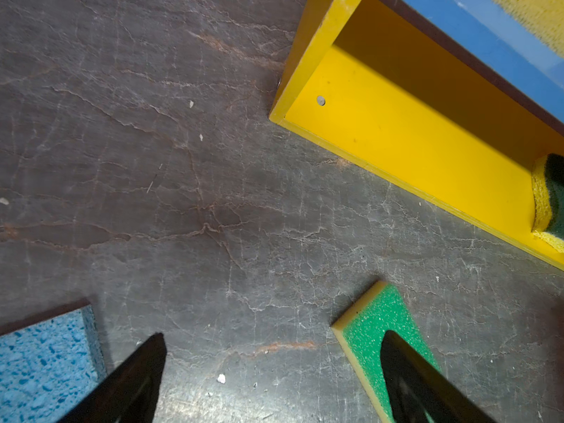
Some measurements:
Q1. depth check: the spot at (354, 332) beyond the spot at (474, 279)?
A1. No

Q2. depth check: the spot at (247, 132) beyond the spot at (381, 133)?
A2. No

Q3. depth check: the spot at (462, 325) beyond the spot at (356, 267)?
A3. Yes

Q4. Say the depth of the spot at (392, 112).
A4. Roughly 271 mm

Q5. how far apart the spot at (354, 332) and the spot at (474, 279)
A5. Roughly 193 mm

